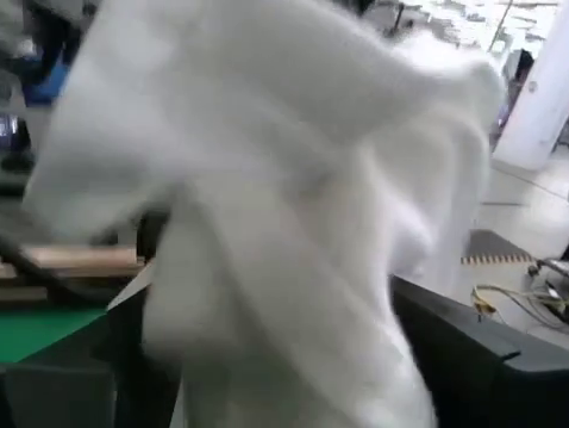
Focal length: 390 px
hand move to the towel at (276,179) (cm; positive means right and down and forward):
(-0.4, -3.4, -1.4)
